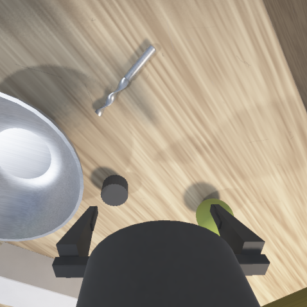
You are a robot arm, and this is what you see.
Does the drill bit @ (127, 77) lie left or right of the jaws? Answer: left
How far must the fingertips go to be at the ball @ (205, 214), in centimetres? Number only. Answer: 9
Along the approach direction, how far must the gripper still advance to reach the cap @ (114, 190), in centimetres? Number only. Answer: 5
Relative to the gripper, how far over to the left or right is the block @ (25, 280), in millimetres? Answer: 152 to the left
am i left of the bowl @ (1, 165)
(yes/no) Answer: no
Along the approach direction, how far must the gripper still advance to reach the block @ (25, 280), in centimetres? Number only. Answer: 2
